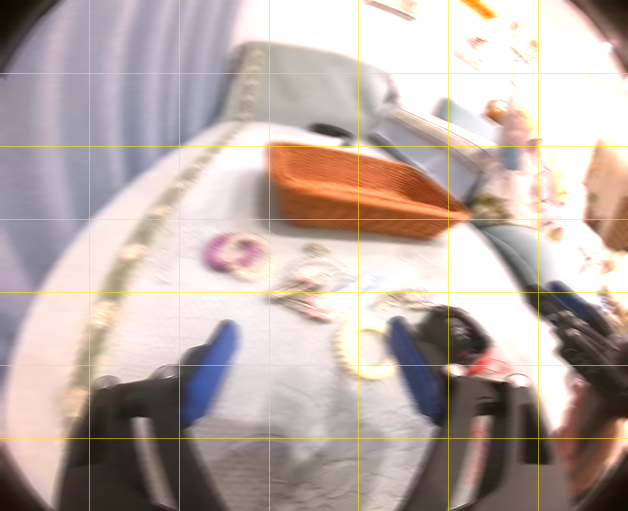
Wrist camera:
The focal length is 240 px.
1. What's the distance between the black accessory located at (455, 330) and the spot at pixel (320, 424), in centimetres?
12.2 centimetres.
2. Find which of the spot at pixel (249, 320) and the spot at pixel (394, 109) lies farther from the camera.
The spot at pixel (394, 109).
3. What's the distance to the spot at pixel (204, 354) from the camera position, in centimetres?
7.8 centimetres.
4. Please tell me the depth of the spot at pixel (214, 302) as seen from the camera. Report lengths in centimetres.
18.6 centimetres.
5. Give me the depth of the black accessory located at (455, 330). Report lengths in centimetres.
15.9 centimetres.
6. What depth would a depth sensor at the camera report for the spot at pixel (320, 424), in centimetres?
13.0 centimetres.
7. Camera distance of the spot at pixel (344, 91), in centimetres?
95.8 centimetres.
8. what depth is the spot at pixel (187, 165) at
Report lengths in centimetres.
41.0 centimetres.
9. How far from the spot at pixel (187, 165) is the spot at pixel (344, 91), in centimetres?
92.0 centimetres.
